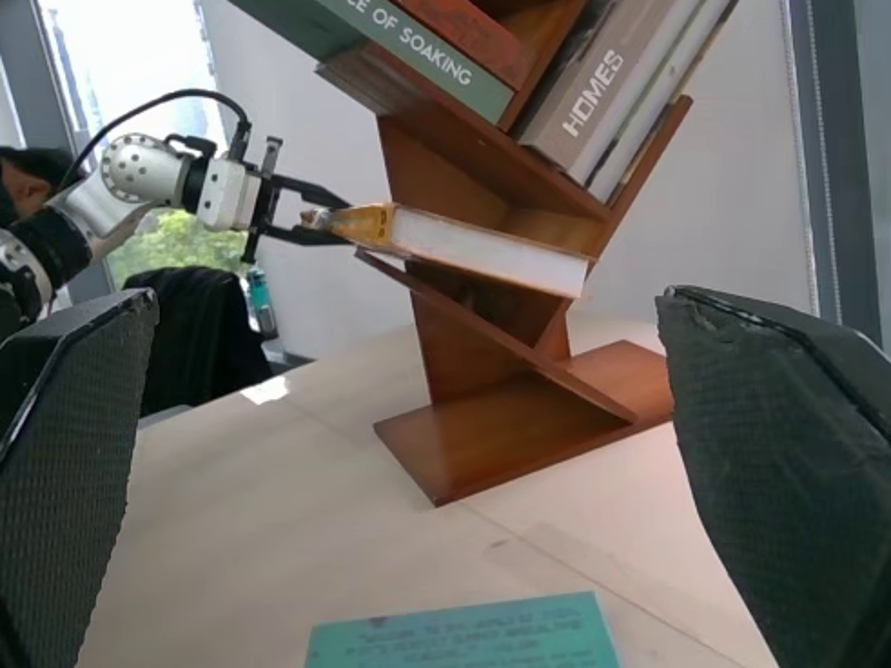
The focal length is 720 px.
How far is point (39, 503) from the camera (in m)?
0.065
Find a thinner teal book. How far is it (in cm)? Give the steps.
Location: (539, 636)
Opposite edges: (313, 632), (608, 632)
Apparent size = 608 - 313 = 295 px
True size ≈ 14.6 cm
Distance = focal length × true size / apparent size = 720 × 14.6 / 295 = 35.6 cm
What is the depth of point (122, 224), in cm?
55.6
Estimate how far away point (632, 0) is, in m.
0.475
